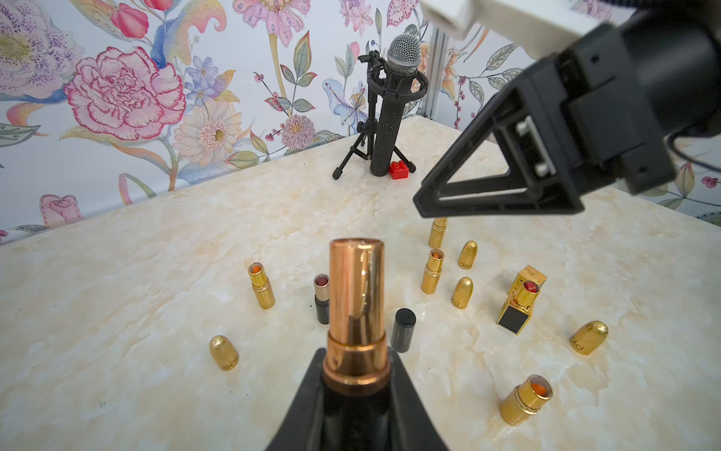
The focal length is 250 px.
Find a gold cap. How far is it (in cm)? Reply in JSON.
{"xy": [592, 334], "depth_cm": 25.2}
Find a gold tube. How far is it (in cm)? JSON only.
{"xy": [356, 365], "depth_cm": 6.9}
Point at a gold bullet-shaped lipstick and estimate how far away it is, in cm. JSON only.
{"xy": [256, 271], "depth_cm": 27.5}
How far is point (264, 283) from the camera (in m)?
0.28
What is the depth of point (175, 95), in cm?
45.4
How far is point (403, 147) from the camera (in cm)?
63.3
